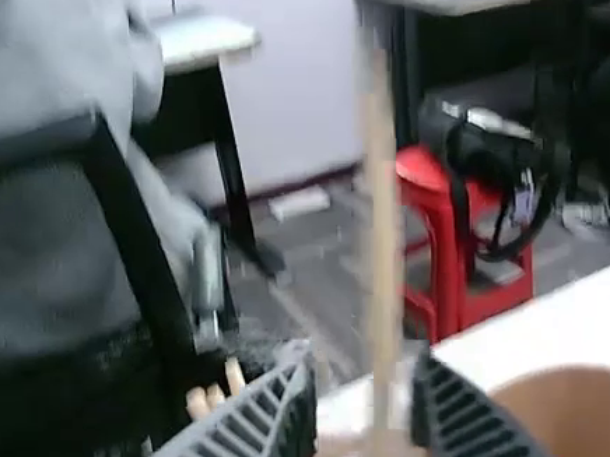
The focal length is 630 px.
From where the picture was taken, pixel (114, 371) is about 0.60 m away.
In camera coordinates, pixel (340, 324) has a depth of 1.59 m.
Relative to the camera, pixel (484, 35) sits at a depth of 1.99 m.
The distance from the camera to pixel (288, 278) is 1.76 m.
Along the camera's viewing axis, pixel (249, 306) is 1.68 m out.
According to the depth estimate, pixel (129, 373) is 0.61 m from the camera.
